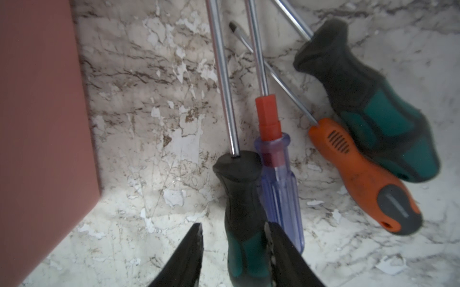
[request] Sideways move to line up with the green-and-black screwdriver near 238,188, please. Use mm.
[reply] Right: 4 mm
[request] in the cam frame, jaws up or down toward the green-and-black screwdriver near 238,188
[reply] Up
